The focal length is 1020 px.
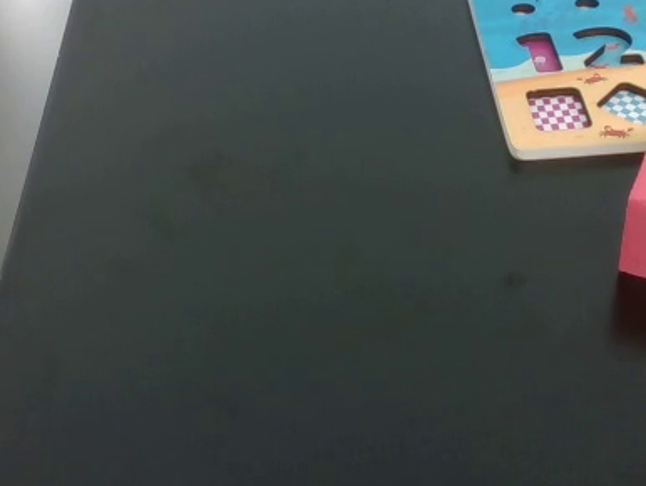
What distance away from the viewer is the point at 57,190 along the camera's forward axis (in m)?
0.448

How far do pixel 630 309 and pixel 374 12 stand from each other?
0.263m

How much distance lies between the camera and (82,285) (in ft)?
1.290

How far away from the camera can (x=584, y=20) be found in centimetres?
52.5

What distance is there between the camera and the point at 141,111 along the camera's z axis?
0.495m

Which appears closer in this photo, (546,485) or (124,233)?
(546,485)

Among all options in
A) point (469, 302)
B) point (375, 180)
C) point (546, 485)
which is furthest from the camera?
point (375, 180)

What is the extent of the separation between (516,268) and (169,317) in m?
0.131

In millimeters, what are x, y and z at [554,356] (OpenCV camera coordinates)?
(79, 38, 345)

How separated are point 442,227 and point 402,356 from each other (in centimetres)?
7.5

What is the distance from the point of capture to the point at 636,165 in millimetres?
430

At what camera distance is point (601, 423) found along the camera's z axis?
320 millimetres

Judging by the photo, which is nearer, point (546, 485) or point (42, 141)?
point (546, 485)

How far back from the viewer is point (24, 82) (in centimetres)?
69.4

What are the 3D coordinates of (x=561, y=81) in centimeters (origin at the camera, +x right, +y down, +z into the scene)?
(11.2, -7.6, 48.1)

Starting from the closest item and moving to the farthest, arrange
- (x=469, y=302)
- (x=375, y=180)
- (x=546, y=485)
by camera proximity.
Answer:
(x=546, y=485), (x=469, y=302), (x=375, y=180)

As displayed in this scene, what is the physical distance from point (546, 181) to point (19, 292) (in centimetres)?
21.7

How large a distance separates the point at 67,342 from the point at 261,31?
248mm

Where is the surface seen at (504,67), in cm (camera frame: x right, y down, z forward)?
(8.8, -8.5, 49.5)

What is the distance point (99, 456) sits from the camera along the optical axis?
1.062ft

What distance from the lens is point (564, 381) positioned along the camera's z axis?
33.6 centimetres

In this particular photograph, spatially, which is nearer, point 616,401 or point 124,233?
point 616,401

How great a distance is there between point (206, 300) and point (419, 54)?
8.06 inches
